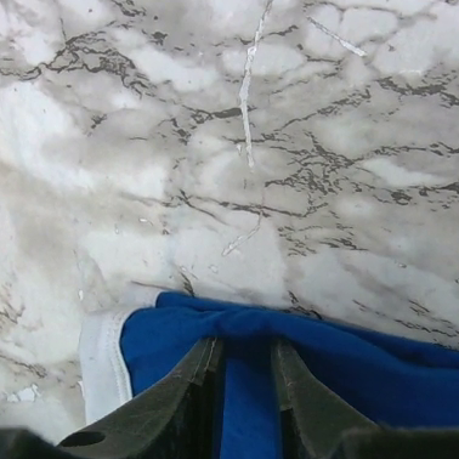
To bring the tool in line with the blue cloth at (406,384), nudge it right.
